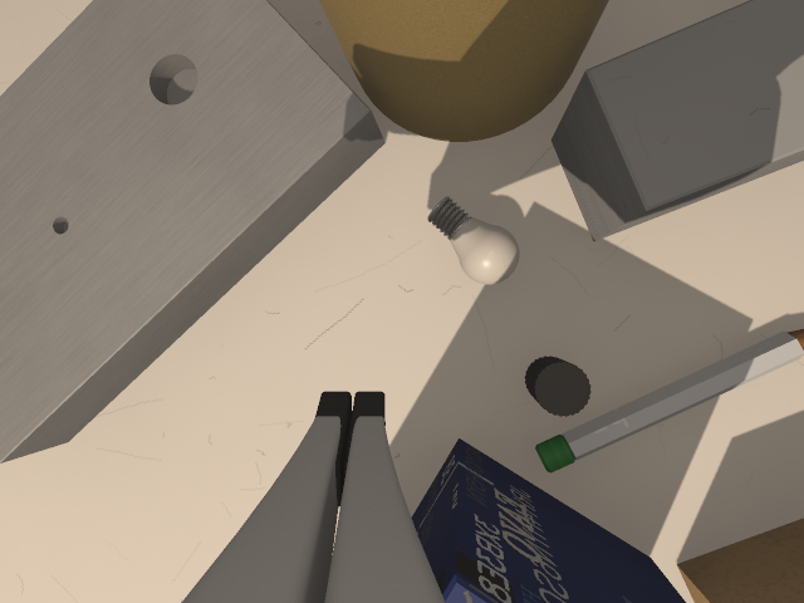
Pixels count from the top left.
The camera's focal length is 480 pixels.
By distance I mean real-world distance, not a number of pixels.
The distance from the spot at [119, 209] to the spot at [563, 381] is 164 mm.
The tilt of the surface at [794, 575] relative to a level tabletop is 90 deg.
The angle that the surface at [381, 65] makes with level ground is 89 deg.
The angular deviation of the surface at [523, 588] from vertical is 0 deg.
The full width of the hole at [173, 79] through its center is 18 mm.
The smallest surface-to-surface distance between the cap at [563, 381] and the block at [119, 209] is 102 mm.
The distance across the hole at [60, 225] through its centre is 6 mm.
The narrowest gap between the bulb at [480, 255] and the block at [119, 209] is 36 mm.
